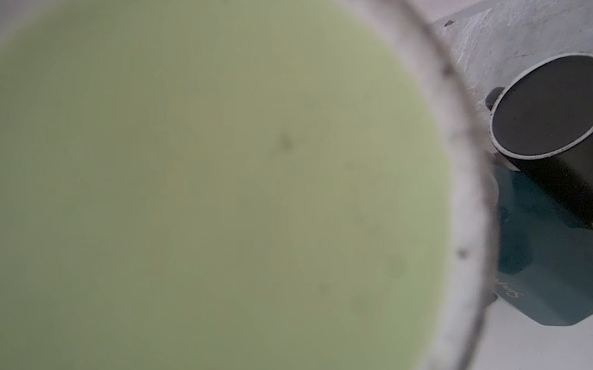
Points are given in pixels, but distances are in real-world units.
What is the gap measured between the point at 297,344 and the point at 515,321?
0.925 feet

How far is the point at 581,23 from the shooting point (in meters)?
0.372

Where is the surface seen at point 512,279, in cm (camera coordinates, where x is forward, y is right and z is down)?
(24.2, 13.9, 5.7)

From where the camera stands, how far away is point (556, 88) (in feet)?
0.815

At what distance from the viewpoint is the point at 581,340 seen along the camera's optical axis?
26.3 centimetres

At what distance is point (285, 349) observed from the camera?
9.1 cm

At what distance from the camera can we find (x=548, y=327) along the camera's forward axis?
0.927 feet

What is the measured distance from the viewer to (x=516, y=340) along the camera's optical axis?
0.297m

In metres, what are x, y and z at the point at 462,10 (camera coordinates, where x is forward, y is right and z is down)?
(0.571, 0.262, -0.260)

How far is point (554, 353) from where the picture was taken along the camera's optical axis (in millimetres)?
273

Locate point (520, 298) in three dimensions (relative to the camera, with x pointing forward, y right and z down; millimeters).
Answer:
(258, 153, 72)

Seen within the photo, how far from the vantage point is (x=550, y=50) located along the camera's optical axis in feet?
1.270

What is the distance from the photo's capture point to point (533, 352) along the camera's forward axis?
11.15 inches
